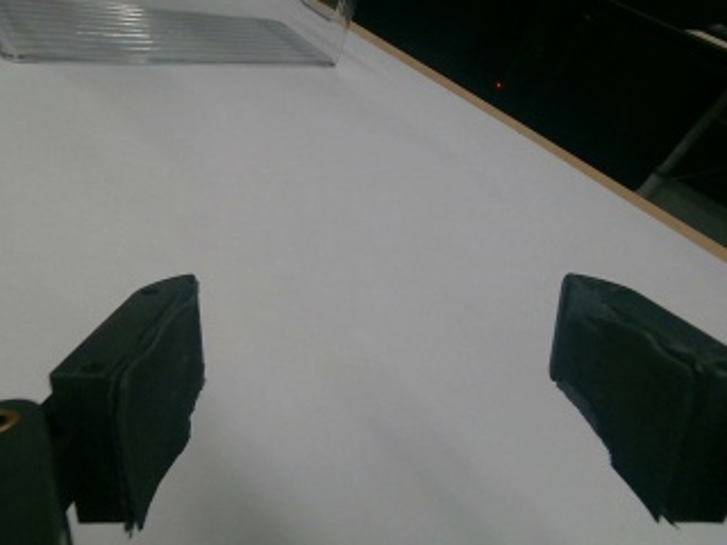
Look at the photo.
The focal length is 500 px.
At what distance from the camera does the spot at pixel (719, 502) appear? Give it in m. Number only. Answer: 0.071
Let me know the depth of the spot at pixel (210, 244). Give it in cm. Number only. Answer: 20.3
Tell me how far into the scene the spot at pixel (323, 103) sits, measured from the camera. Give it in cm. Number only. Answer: 35.1
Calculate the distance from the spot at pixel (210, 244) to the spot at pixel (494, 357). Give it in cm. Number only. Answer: 12.8
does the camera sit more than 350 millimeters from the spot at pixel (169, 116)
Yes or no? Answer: No.
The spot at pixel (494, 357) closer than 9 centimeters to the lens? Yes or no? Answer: No.
